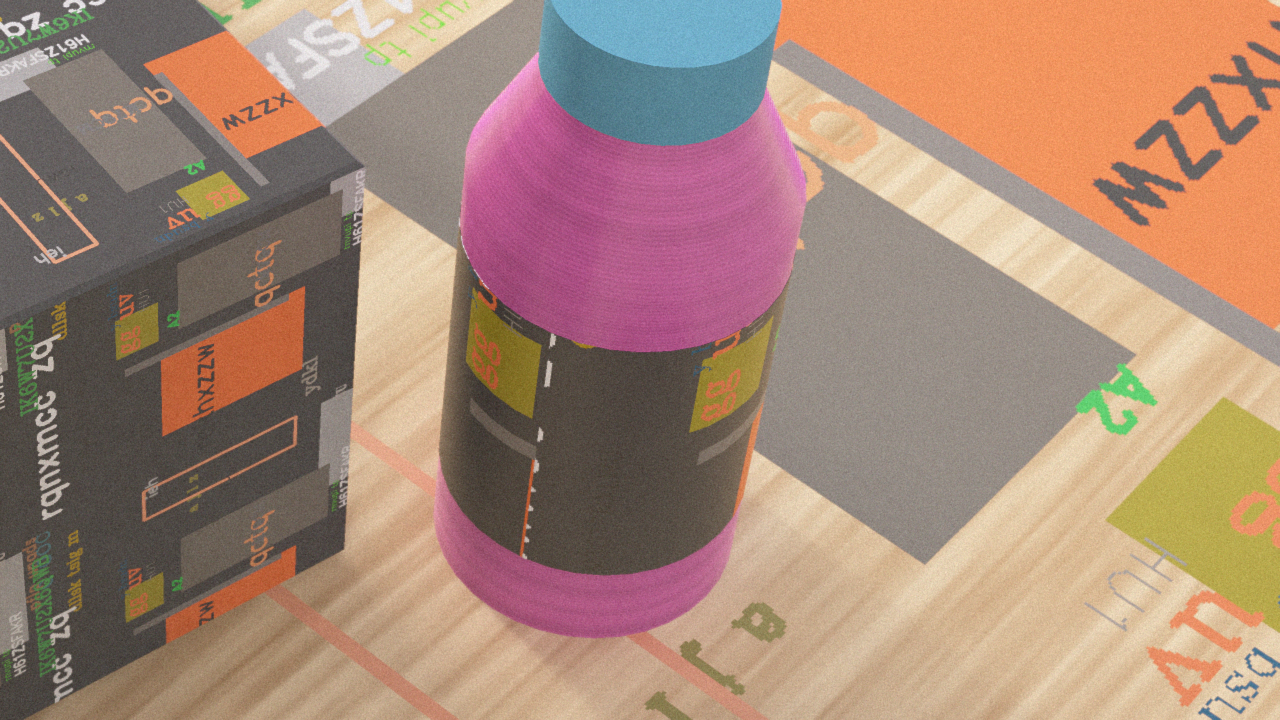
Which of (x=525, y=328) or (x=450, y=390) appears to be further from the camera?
(x=450, y=390)

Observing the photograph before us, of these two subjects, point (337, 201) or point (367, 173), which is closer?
point (337, 201)

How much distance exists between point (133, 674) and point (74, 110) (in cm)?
8.6

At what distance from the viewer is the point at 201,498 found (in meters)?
0.381

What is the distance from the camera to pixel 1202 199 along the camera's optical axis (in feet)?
1.613

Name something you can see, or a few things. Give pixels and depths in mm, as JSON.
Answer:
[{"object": "bottle", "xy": [616, 313], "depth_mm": 359}]

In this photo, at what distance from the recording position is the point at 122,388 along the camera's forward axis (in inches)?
13.93

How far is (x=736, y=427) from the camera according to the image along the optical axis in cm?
38.7

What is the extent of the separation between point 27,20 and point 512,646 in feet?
0.375

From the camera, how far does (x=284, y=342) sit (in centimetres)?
37.1

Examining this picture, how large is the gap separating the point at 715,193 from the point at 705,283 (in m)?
0.012

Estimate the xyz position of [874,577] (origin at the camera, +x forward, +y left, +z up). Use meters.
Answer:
(0.423, -0.036, -0.033)

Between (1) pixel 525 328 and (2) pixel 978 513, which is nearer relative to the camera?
(1) pixel 525 328

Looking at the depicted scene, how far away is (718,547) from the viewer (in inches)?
16.12

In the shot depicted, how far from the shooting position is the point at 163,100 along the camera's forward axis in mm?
361

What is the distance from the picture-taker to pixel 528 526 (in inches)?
15.49

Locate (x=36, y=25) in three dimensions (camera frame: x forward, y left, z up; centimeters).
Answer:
(36.8, 8.0, 4.5)

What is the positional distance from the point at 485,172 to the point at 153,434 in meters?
0.056
